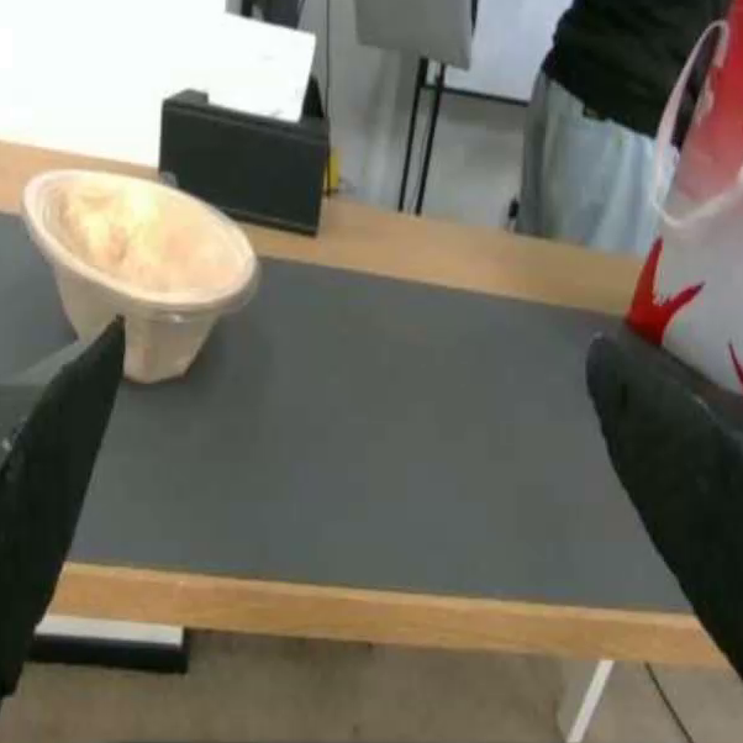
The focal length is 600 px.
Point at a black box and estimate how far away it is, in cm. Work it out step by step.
Pixel: (257, 167)
Opposite edges: (160, 142), (323, 179)
Span in pixels = √((323 - 160)² + (179 - 142)²) = 167 px
Real span ≈ 19.6 cm
Distance from the camera = focal length × real span / span in pixels = 600 × 19.6 / 167 = 70.4 cm
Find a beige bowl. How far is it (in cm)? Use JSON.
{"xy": [137, 251], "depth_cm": 49.1}
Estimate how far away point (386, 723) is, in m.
1.221
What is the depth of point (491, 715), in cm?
128.8
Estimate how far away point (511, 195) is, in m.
3.434
